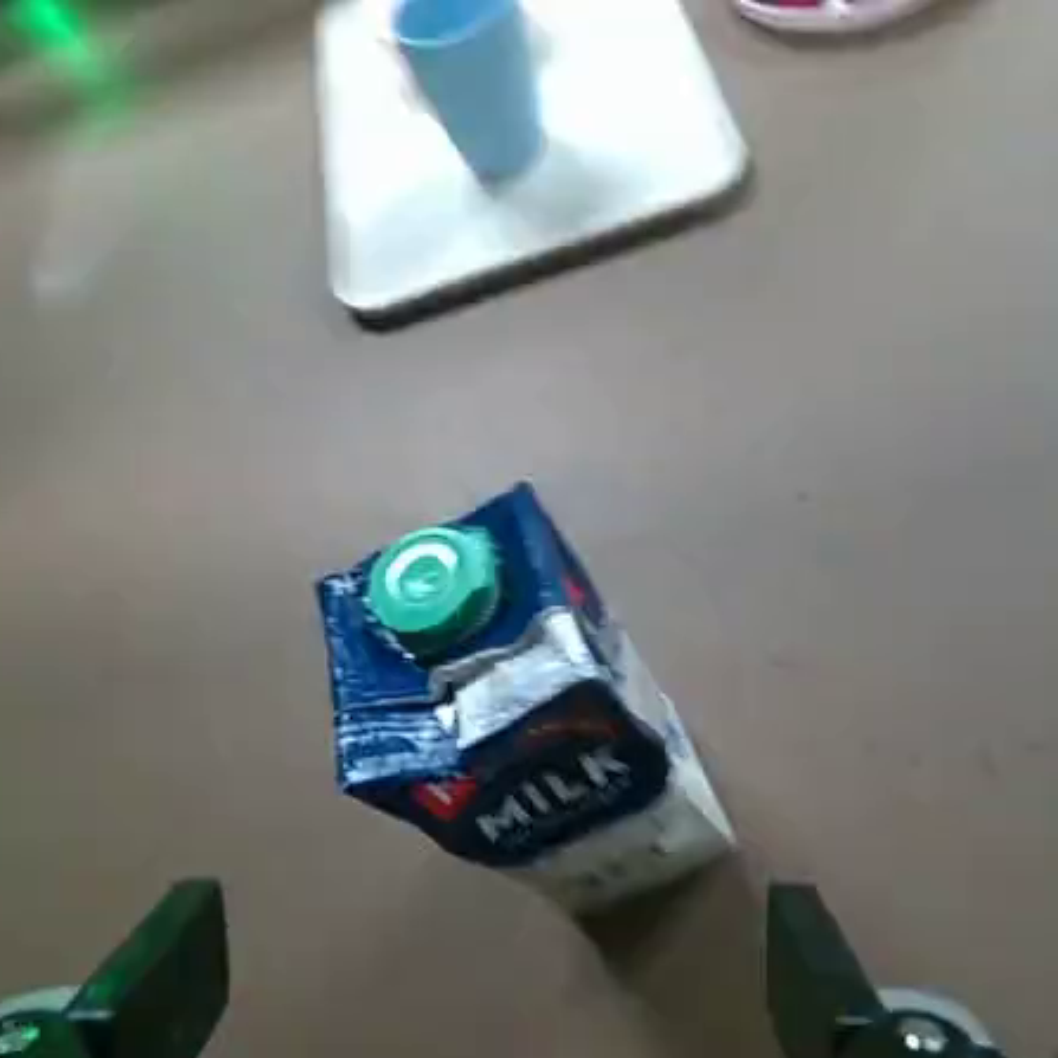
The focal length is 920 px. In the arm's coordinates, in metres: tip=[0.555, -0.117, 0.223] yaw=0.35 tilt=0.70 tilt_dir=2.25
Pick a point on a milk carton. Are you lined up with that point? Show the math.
Milk carton: pixel (505, 711)
Going straight down, the gripper lands at: (696, 1015)
Error right in the image ≈ -0.011 m
Error up in the image ≈ 0.046 m
Image right, in the arm's axes = (cos(yaw), sin(yaw)) = (cos(0.35), sin(0.35)) = (0.939, 0.343)
Image up, in the arm's axes = (-sin(yaw), cos(yaw)) = (-0.343, 0.939)
Move = error right · image right + error up · image up = -0.011 · (0.939, 0.343) + 0.046 · (-0.343, 0.939) = (-0.026, 0.039) m
Goal = tip + move = (0.555, -0.117) + (-0.026, 0.039) = (0.529, -0.078) m
Length of the move = √((-0.026)² + 0.039²) = 0.047 m
Lined up (within 0.02 m)? 0.047 ≥ 0.02, so no
